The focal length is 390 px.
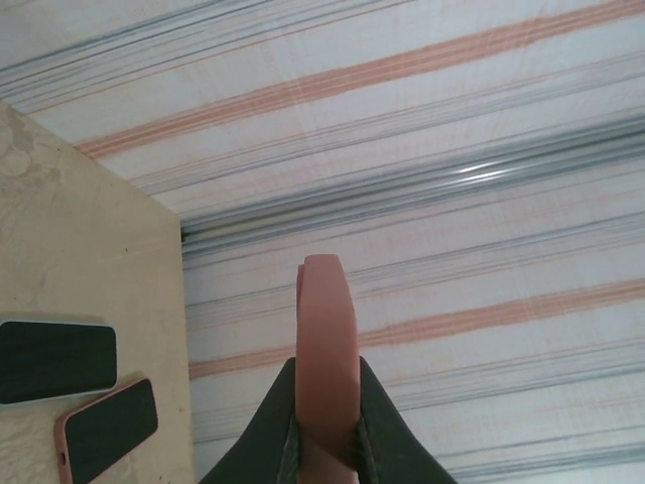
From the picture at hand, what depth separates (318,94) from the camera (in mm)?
475

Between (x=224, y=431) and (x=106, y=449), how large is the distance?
0.922 feet

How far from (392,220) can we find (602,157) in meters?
0.381

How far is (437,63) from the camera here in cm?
45.5

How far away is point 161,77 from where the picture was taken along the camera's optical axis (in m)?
0.408

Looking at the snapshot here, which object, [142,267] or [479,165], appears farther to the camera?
[479,165]

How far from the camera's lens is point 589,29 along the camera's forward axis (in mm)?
443

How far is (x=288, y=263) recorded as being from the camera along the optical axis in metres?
0.736

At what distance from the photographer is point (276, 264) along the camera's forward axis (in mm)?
739

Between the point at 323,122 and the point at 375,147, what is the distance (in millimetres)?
118

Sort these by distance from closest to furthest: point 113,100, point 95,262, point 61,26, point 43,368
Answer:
point 61,26, point 43,368, point 113,100, point 95,262

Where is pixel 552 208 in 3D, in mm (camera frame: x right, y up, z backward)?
(409, 54, -681)

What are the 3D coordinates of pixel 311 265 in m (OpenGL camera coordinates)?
(-0.002, -0.007, -0.106)

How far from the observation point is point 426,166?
692 millimetres

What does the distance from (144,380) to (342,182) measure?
438mm

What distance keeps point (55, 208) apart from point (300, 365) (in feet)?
1.530

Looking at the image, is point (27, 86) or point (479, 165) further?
point (479, 165)

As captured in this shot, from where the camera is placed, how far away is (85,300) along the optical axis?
1.479 feet

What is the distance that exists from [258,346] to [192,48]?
496 mm

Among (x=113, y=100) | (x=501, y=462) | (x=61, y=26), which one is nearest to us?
(x=61, y=26)

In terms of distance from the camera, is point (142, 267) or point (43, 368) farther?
point (142, 267)

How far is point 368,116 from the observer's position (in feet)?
1.748

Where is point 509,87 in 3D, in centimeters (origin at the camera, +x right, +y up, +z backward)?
(25.4, 20.2, -51.8)
